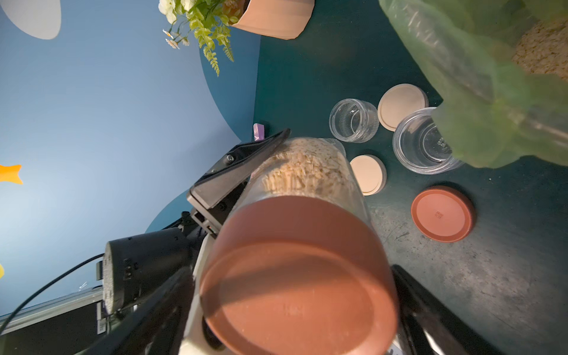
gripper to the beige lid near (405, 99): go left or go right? right
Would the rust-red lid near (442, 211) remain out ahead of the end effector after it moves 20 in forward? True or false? False.
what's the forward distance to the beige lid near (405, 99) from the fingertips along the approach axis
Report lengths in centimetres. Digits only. 30.5
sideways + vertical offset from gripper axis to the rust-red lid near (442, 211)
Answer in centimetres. 25.2 to the right, 11.5 down
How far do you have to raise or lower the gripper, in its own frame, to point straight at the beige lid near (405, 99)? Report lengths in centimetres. 2.9 up
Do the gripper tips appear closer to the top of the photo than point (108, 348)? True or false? True.
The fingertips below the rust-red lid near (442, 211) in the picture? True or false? True.
